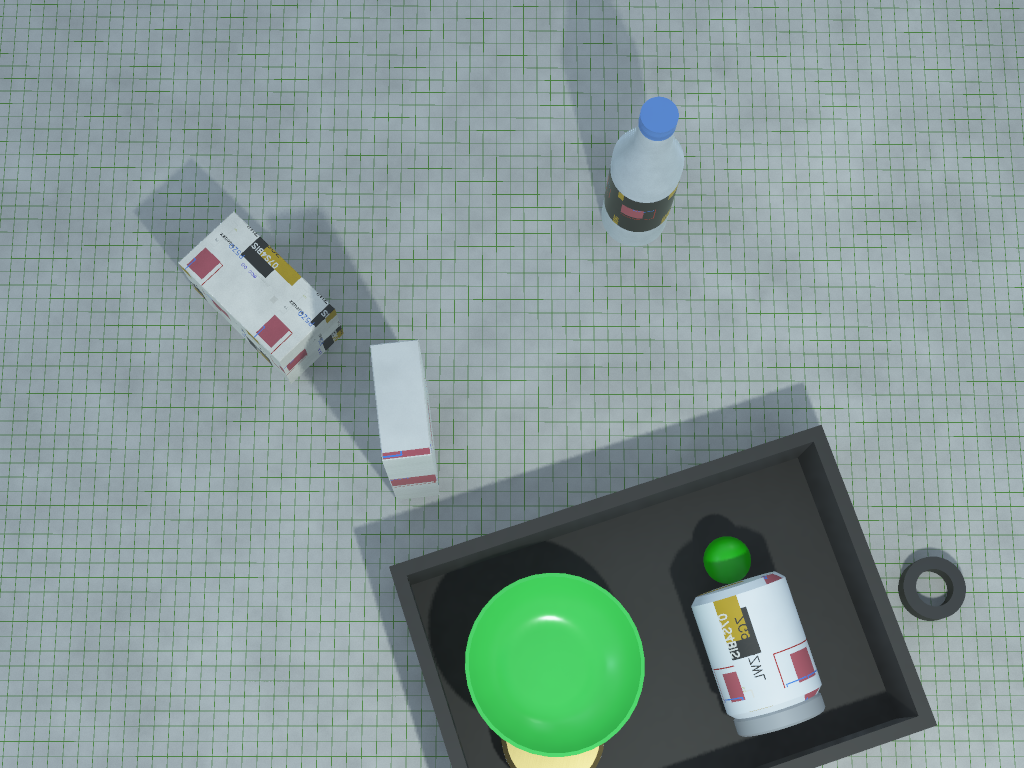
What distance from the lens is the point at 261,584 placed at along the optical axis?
136.5 cm

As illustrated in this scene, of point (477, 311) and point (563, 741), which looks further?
point (477, 311)

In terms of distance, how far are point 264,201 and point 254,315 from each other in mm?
154

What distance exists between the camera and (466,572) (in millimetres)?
1366

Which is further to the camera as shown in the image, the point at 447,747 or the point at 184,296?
the point at 184,296

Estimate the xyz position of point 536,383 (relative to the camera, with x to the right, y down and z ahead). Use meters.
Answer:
(0.022, 0.000, 1.409)

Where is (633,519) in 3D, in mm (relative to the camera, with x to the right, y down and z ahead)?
(106, 118, 1378)

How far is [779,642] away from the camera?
1254 millimetres

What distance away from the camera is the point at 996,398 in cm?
141.0

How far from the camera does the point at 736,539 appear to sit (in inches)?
52.29

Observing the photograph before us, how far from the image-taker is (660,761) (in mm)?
1330

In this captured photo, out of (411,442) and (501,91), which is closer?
(411,442)

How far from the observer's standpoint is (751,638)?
125.2 centimetres

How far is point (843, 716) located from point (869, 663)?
0.166 ft

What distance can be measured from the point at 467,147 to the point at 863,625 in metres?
0.556

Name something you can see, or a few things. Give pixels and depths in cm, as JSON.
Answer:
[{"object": "box", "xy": [404, 419], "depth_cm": 120.9}, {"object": "jar", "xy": [759, 654], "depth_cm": 125.1}]

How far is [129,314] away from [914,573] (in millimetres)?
727

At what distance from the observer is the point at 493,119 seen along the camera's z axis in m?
1.467
